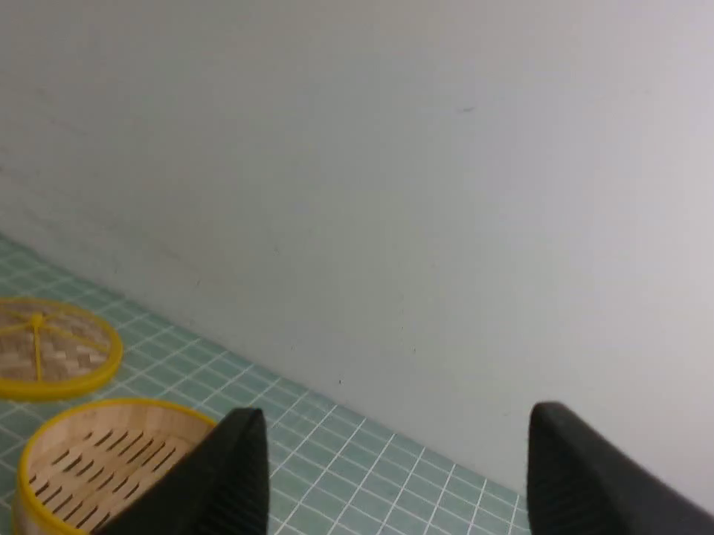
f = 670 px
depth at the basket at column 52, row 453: 708 millimeters
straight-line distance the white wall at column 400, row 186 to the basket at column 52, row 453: 515 millimeters
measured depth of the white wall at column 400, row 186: 894 millimeters
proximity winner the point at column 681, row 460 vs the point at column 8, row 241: the point at column 681, row 460
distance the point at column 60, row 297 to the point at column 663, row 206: 887 millimeters
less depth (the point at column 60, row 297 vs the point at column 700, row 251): the point at column 700, row 251
